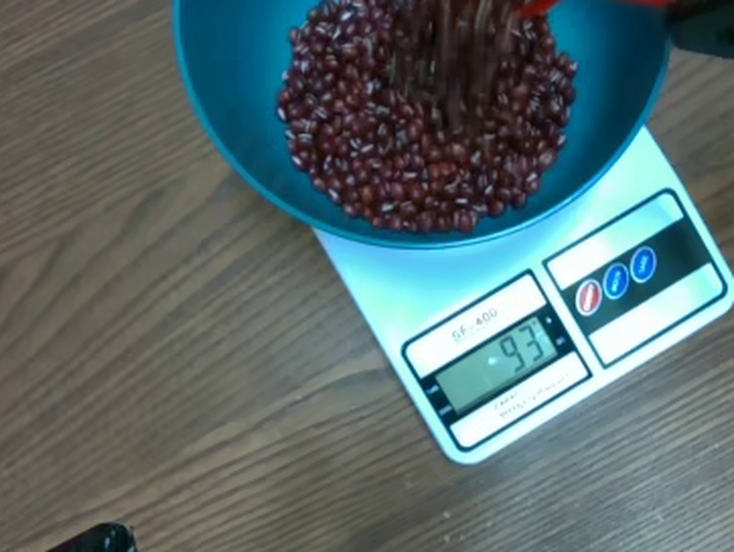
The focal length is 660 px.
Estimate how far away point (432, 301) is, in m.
0.290
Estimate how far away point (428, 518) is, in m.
0.303
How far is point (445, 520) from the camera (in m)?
0.303
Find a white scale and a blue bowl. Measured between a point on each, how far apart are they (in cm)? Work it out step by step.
White scale: at (522, 317), depth ≈ 29.2 cm
Blue bowl: at (246, 3), depth ≈ 24.9 cm
Gap across the image ≈ 16.1 cm
Depth gap = 29.2 - 24.9 = 4.3 cm
Straight-line distance = sqrt(gap across the image^2 + depth gap^2) = sqrt(16.1^2 + 4.3^2) = 16.7 cm
